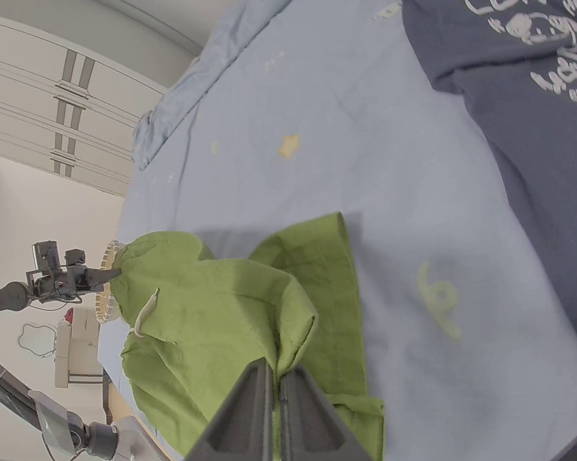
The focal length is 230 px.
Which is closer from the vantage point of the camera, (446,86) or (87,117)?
(446,86)

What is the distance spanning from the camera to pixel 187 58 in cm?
128.3

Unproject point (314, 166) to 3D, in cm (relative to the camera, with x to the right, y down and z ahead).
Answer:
(2.7, -6.6, 23.6)

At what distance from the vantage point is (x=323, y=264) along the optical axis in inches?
7.29

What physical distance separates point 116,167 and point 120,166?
0.038m

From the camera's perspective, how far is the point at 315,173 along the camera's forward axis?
231 millimetres

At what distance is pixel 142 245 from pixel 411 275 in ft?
1.342

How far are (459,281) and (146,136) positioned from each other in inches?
47.57

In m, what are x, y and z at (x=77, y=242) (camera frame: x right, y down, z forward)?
(-2.299, 0.098, 1.941)

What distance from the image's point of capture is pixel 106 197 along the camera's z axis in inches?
85.81

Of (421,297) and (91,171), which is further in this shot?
(91,171)

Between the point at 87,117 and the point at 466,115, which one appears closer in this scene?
the point at 466,115

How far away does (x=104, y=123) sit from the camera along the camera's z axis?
124.8cm

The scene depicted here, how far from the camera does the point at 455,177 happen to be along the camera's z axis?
5.56 inches

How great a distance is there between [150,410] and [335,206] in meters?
0.404

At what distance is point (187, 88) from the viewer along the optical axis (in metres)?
0.687

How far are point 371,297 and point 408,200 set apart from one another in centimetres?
7.6

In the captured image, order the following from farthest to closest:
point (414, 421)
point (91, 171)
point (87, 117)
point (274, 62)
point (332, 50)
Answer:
1. point (91, 171)
2. point (87, 117)
3. point (274, 62)
4. point (332, 50)
5. point (414, 421)

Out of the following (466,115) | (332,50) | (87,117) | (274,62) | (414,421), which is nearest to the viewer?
(414,421)

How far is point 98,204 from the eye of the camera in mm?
2111

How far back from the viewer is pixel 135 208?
848 mm

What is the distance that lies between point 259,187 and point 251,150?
0.253ft

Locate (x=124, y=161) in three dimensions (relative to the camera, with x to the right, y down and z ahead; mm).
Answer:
(-1358, -601, 1632)
